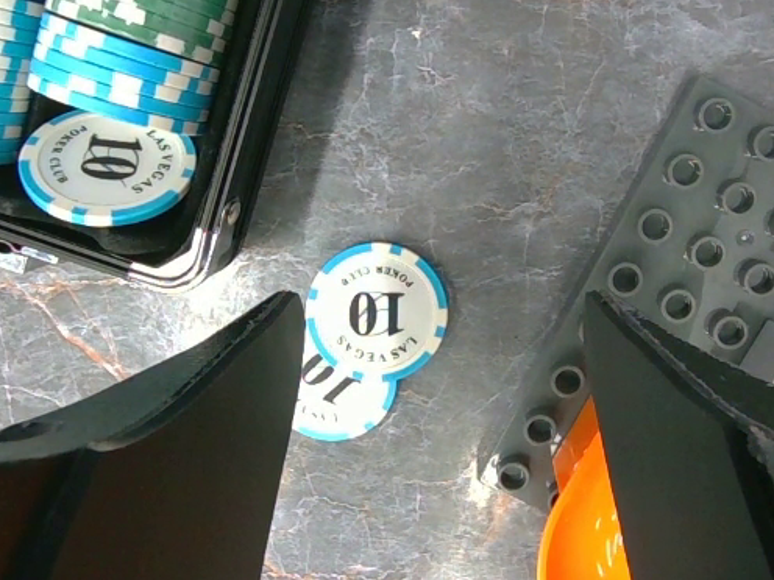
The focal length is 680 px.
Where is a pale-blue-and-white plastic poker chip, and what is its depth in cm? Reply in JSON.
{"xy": [376, 301], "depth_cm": 19.1}
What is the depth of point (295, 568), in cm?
21.0
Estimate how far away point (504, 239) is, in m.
0.191
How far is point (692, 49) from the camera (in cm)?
18.1
